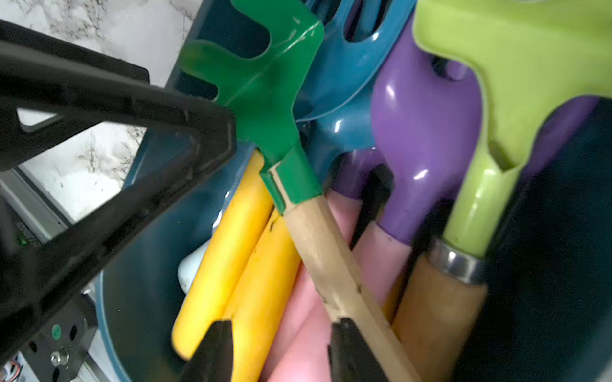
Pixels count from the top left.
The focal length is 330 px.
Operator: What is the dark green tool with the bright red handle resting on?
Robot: The dark green tool's handle is bare, light-coloured wood rather than red, and it lies over other colourful tools in the container.
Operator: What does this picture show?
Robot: A black gripper reaches over a dark container filled with small, colourful garden hand tools, with a white marbled surface visible beyond it.
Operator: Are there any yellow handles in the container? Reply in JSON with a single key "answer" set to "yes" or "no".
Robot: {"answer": "yes"}
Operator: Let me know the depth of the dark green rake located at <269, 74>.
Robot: About 0.114 meters.
